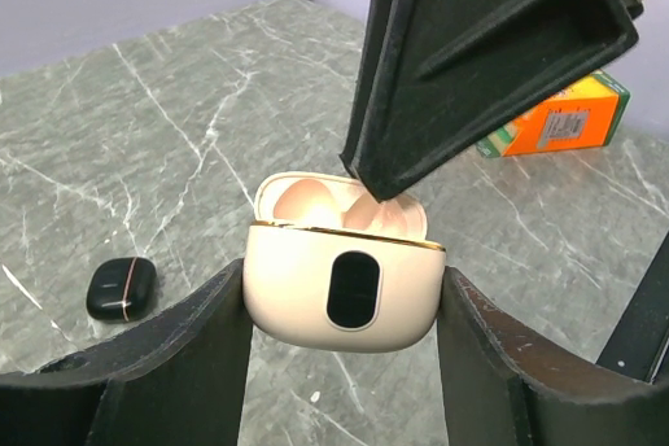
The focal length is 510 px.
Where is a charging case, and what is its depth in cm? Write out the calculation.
Location: (344, 271)
Edges: (247, 250), (441, 279)
Span in pixels = √((441 − 247)² + (279 − 250)²) = 196 px
Actual span ≈ 5.1 cm
Depth = focal length × actual span ÷ span in pixels = 510 × 5.1 ÷ 196 = 13.3 cm
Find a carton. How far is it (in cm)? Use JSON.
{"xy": [581, 117], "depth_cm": 54.3}
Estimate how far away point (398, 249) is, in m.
0.128
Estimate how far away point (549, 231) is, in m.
0.469
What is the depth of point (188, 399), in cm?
8.9
